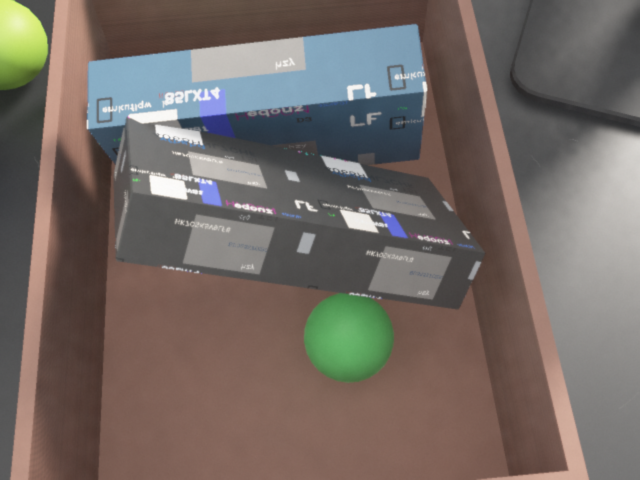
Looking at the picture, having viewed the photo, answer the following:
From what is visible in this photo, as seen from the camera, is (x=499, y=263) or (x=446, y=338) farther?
(x=446, y=338)

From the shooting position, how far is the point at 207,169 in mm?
396

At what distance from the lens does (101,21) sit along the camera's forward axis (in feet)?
1.923

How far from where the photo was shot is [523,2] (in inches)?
25.93

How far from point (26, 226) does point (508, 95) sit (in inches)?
14.57

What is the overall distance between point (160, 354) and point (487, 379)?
0.209 metres

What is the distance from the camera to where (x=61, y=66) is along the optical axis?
47.9 cm

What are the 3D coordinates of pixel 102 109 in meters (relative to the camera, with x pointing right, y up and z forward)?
(-0.116, 0.070, 0.426)

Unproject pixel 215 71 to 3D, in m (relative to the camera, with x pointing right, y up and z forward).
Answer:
(-0.056, 0.090, 0.428)

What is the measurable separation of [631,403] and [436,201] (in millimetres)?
182

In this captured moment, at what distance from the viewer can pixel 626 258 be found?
544 mm

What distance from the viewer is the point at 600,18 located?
0.635 meters

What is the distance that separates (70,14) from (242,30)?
14.2 cm

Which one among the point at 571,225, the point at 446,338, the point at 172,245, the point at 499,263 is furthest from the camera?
the point at 571,225

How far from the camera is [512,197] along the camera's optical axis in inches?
16.88

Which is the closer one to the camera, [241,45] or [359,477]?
[241,45]

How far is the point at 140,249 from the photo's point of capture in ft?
1.203
